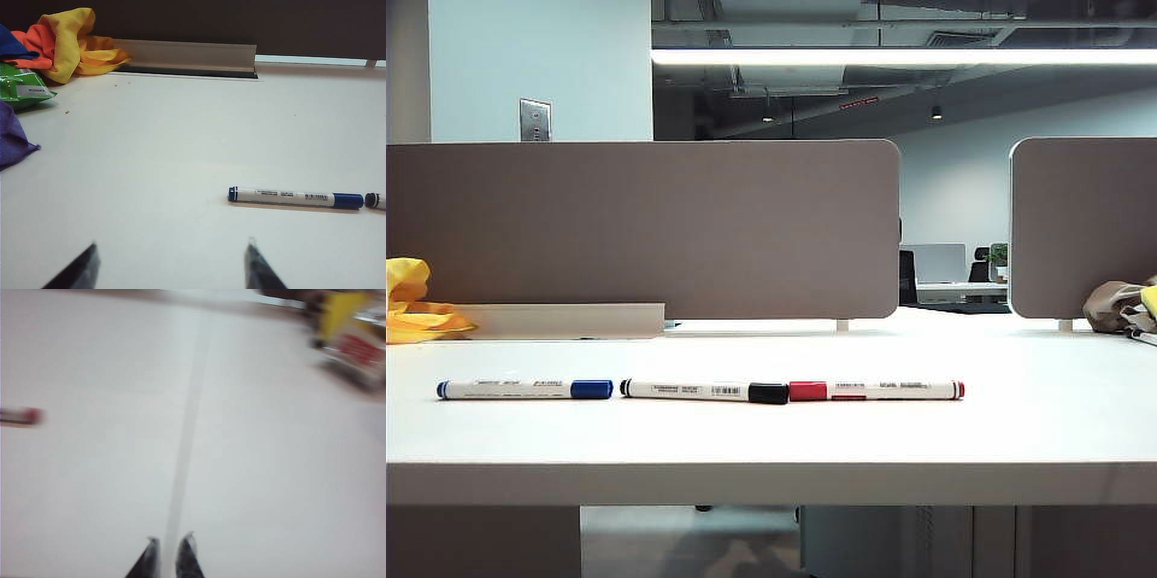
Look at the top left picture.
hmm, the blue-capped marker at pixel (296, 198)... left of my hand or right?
right
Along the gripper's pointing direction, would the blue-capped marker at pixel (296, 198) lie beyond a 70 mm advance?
yep
